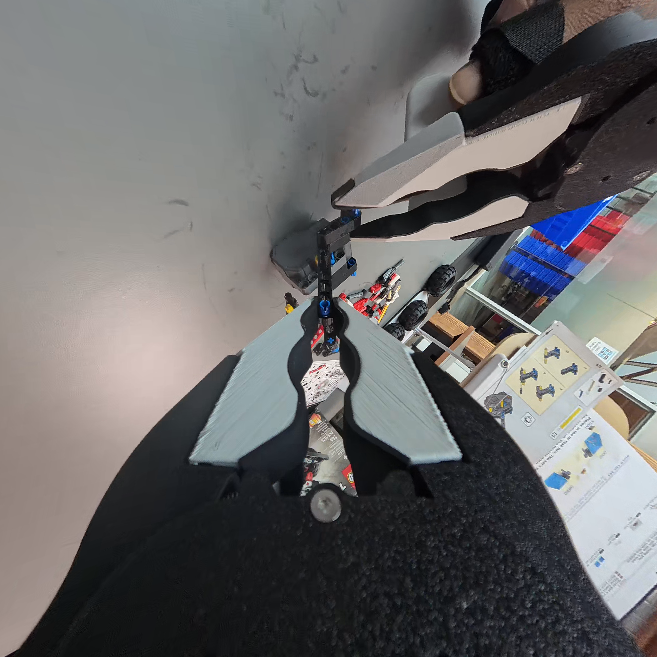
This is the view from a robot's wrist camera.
Measured from the camera, pixel 607,318 is 3457 mm away.
From the viewpoint of this photo, pixel 605,542 is 425 mm away.
Pixel 389,165 has a depth from the camera of 129 mm.
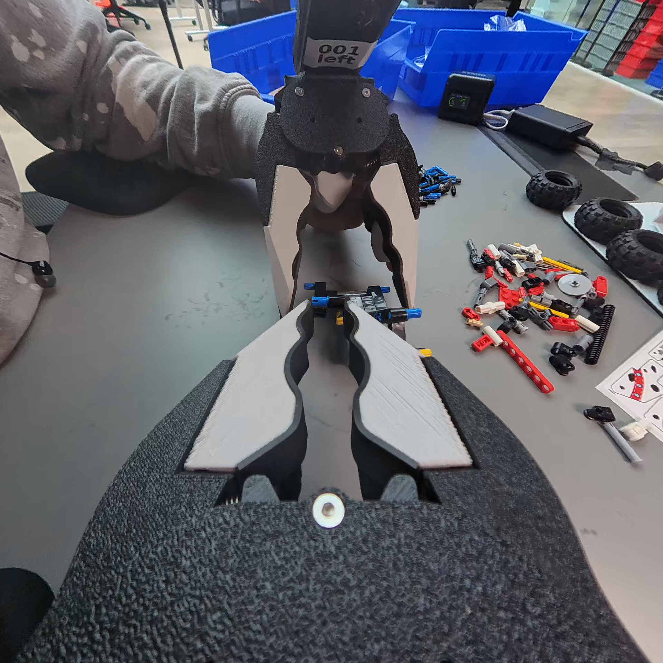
Measured from the camera, pixel 483,439 is 69 mm away.
From the viewpoint of this photo, pixel 163,84 is 270 mm away.
Pixel 452,93 has a depth from the camera of 466 mm.
